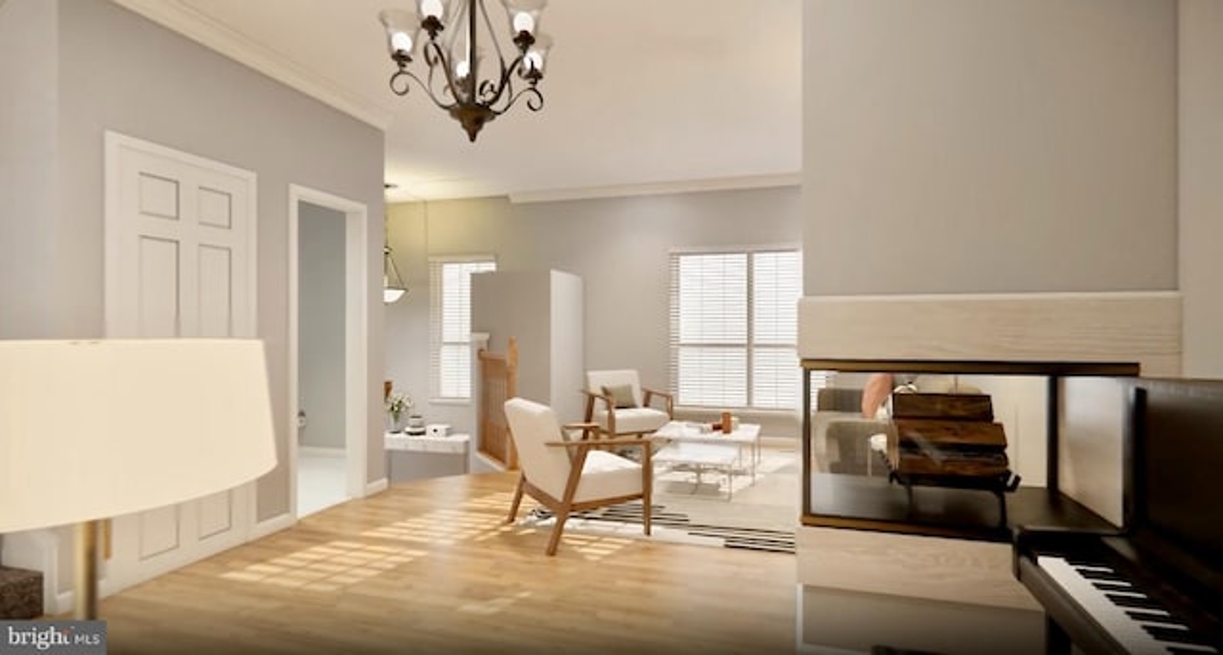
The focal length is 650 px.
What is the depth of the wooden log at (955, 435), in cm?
214.5
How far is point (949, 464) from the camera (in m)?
2.176
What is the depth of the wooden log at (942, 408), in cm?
214.6
